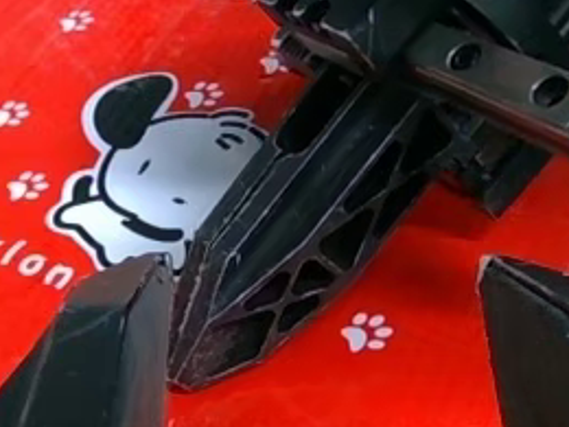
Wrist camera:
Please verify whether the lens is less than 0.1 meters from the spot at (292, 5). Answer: no
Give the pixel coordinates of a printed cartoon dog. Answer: (132, 163)
